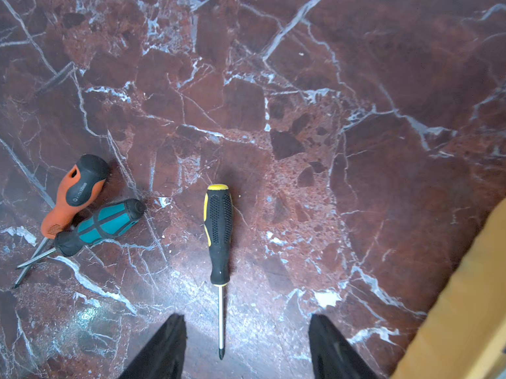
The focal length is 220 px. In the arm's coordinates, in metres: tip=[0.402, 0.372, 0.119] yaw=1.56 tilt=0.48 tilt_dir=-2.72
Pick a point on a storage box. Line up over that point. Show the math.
Storage box: at (483, 288)
Spot straight below the gripper: (273, 253)
Gap right in the picture ~ 0.131 m
Gap up in the picture ~ -0.001 m
Picture right, in the arm's axes = (cos(yaw), sin(yaw)) = (cos(1.56), sin(1.56)) = (0.011, 1.000)
Picture up, in the arm's axes = (-sin(yaw), cos(yaw)) = (-1.000, 0.011)
Move = gap right * picture right + gap up * picture up = 0.131 * (0.011, 1.000) + (-0.001) * (-1.000, 0.011) = (0.002, 0.131) m
Target = tip + move = (0.402, 0.372) + (0.002, 0.131) = (0.404, 0.503) m
Length of the move = sqrt(0.002**2 + 0.131**2) = 0.131 m
Already lined up (within 0.02 m)? 0.131 >= 0.02, so no
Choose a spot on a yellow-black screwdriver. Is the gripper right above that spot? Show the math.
Yellow-black screwdriver: at (219, 234)
Spot straight below the gripper: (273, 253)
Gap right in the picture ~ -0.043 m
Gap up in the picture ~ 0.019 m
Picture right, in the arm's axes = (cos(yaw), sin(yaw)) = (cos(1.56), sin(1.56)) = (0.011, 1.000)
Picture up, in the arm's axes = (-sin(yaw), cos(yaw)) = (-1.000, 0.011)
Move = gap right * picture right + gap up * picture up = -0.043 * (0.011, 1.000) + 0.019 * (-1.000, 0.011) = (-0.019, -0.043) m
Target = tip + move = (0.402, 0.372) + (-0.019, -0.043) = (0.383, 0.329) m
Length of the move = sqrt((-0.019)**2 + (-0.043)**2) = 0.047 m
Lined up (within 0.02 m)? 0.047 >= 0.02, so no
